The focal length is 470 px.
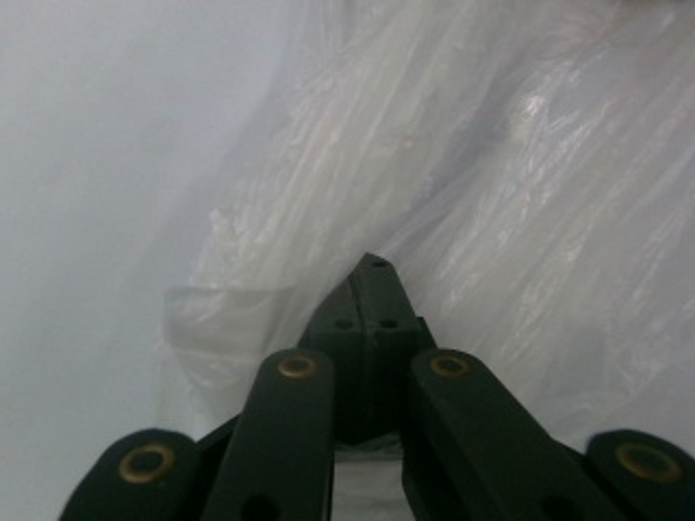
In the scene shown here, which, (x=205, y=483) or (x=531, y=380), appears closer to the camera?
(x=205, y=483)

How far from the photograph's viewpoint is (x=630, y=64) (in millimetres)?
107

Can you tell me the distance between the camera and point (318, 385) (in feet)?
0.22

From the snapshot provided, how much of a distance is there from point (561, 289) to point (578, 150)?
0.098 feet

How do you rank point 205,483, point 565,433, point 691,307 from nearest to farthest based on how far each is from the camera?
1. point 205,483
2. point 565,433
3. point 691,307

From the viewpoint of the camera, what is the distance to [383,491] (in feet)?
0.29

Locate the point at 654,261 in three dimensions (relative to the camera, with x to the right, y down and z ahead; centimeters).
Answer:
(5.9, 0.0, 9.7)

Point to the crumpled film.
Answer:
(537,196)

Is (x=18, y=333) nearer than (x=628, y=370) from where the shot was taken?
No

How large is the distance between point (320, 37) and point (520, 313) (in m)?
0.08

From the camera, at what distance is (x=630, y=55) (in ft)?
0.35

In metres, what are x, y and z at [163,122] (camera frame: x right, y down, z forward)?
(-0.052, -0.039, 0.129)

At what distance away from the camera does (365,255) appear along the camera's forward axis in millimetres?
102

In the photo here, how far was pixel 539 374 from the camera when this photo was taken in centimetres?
9.5

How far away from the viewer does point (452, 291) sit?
0.10m

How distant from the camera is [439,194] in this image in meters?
0.10
